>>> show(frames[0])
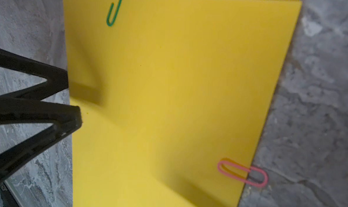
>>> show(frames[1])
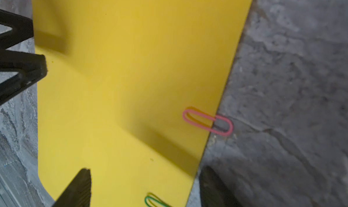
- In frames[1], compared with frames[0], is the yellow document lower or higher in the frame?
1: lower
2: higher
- 2
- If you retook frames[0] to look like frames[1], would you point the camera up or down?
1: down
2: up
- 1
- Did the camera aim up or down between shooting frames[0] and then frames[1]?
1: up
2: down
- 2
